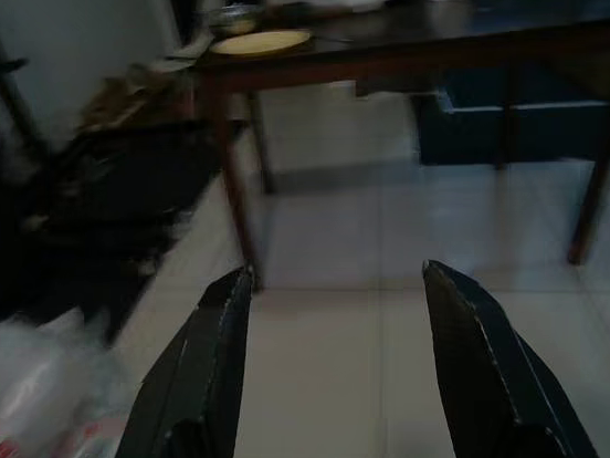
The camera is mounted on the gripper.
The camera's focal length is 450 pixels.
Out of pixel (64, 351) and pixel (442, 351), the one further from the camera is pixel (64, 351).
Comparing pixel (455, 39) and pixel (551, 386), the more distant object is pixel (455, 39).
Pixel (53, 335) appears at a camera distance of 38.6 in.
